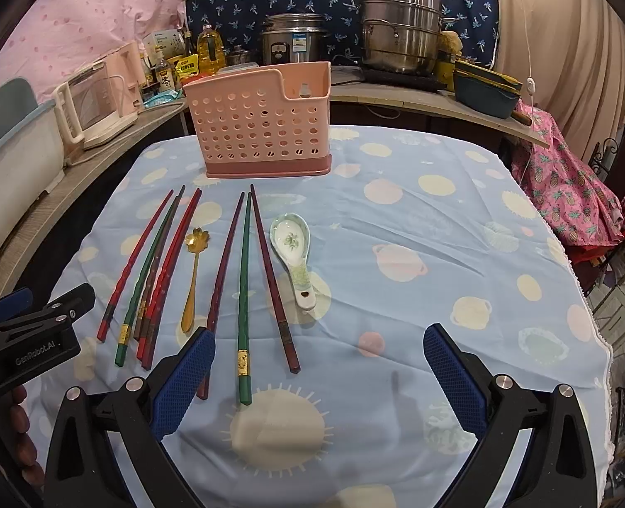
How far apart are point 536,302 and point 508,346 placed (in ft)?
0.23

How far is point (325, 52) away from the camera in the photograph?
2.504ft

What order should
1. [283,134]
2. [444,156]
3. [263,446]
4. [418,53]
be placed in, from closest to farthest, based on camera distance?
1. [263,446]
2. [283,134]
3. [444,156]
4. [418,53]

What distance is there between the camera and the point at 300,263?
8.85 inches

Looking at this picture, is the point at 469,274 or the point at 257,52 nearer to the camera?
the point at 469,274

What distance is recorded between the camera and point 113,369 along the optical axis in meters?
0.16

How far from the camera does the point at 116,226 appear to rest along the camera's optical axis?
29.0cm

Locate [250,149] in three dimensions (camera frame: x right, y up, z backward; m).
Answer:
(-0.081, 0.136, -0.308)

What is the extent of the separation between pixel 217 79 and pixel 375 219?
0.802ft

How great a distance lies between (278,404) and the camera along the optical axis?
5.82 inches

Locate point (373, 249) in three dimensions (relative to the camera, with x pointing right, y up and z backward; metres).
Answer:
(0.057, 0.004, -0.234)

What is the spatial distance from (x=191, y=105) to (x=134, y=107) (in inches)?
20.67

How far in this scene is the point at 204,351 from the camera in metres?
0.10

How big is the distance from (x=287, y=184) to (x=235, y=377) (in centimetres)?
23.4

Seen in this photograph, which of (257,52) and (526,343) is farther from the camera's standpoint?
(257,52)

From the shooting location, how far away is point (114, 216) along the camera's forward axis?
1.012 feet

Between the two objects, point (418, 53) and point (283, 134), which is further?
point (418, 53)

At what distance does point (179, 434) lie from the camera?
129mm

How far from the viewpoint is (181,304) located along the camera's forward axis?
20.4 centimetres

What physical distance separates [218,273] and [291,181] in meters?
0.16

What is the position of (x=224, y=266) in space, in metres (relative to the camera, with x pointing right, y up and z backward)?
(-0.081, -0.012, -0.228)

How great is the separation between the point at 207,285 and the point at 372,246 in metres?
0.16

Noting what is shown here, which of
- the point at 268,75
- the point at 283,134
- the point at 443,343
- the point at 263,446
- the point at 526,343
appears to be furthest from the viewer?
the point at 283,134
